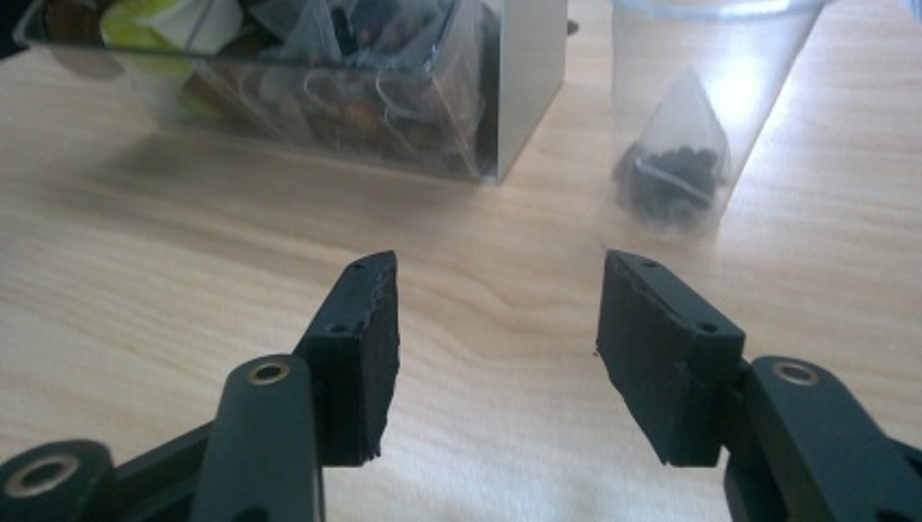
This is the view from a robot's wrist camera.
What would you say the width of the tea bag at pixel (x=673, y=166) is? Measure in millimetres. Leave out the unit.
38
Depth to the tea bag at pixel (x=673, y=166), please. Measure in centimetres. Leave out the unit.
18.8
